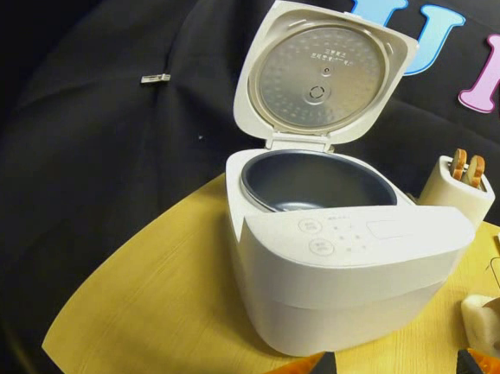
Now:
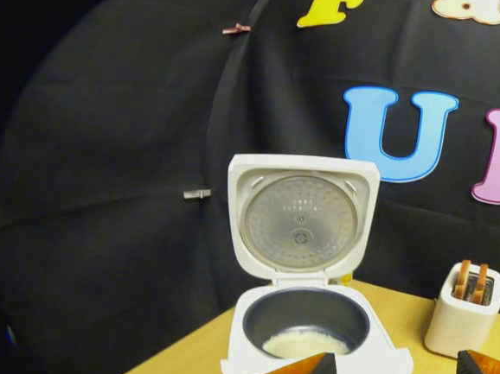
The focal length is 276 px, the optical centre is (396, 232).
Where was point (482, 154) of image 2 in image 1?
[475, 67]
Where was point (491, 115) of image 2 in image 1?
[492, 38]
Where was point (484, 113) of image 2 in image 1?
[486, 35]
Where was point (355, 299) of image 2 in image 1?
[362, 165]
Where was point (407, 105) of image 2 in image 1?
[415, 12]
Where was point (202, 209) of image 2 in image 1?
[156, 96]
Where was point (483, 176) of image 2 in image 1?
[472, 85]
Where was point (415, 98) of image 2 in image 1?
[425, 8]
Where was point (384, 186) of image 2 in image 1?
hidden
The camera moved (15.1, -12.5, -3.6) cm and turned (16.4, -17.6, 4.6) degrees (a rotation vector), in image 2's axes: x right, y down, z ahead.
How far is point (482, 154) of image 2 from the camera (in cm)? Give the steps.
In image 1: (475, 67)
Lens distortion: too large to triangulate
Depth ≈ 68.5 cm
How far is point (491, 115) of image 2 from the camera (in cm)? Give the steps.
In image 1: (492, 38)
Lens distortion: too large to triangulate
Depth ≈ 64.7 cm
